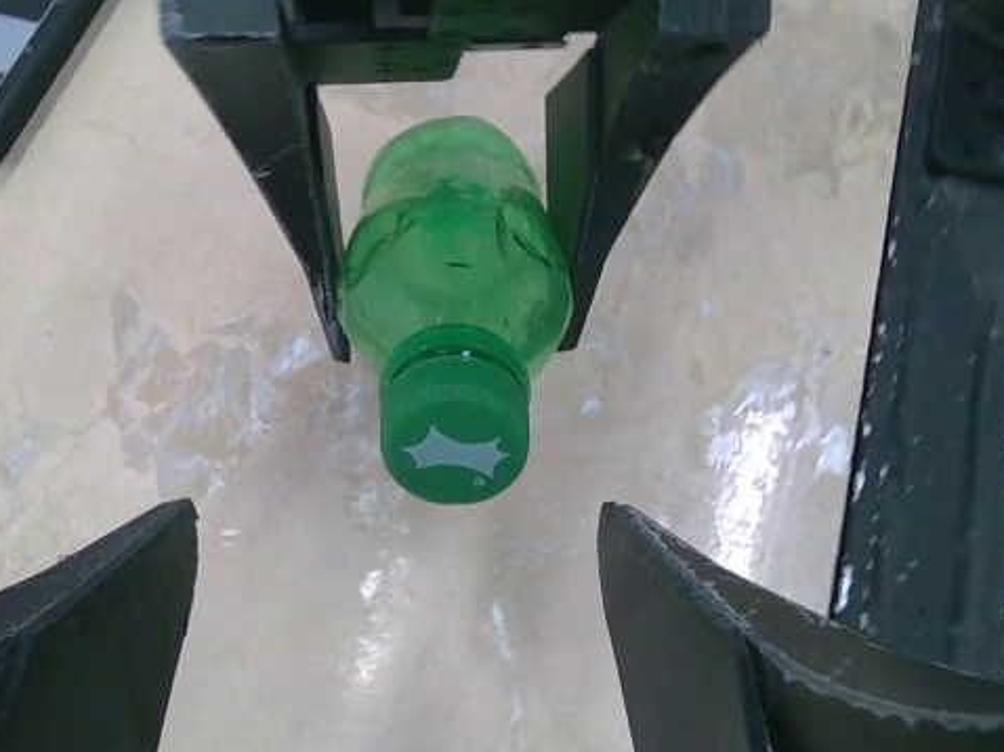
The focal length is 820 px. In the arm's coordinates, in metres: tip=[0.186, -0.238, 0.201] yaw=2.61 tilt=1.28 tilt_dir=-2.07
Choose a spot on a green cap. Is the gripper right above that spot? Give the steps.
Green cap: at (456, 383)
Spot straight below the gripper: (461, 655)
Gap right in the image ≈ 0.012 m
Gap up in the image ≈ 0.028 m
Image right, in the arm's axes = (cos(yaw), sin(yaw)) = (cos(2.61), sin(2.61)) = (-0.862, 0.507)
Image up, in the arm's axes = (-sin(yaw), cos(yaw)) = (-0.507, -0.862)
Move = gap right × image right + gap up × image up = 0.012 × (-0.862, 0.507) + 0.028 × (-0.507, -0.862) = (-0.025, -0.018) m
New position = tip + move = (0.186, -0.238) + (-0.025, -0.018) = (0.161, -0.256) m
Length of the move = √((-0.025)² + (-0.018)²) = 0.031 m
Lined up (within 0.02 m)? 0.031 ≥ 0.02, so no
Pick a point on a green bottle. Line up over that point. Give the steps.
Green bottle: at (456, 280)
Spot straight below the gripper: (461, 655)
Gap right in the image ≈ 0.011 m
Gap up in the image ≈ 0.062 m
Image right, in the arm's axes = (cos(yaw), sin(yaw)) = (cos(2.61), sin(2.61)) = (-0.862, 0.507)
Image up, in the arm's axes = (-sin(yaw), cos(yaw)) = (-0.507, -0.862)
Move = gap right × image right + gap up × image up = 0.011 × (-0.862, 0.507) + 0.062 × (-0.507, -0.862) = (-0.041, -0.048) m
New position = tip + move = (0.186, -0.238) + (-0.041, -0.048) = (0.145, -0.286) m
Length of the move = √((-0.041)² + (-0.048)²) = 0.063 m
Lined up already (within 0.02 m)? 0.063 ≥ 0.02, so no
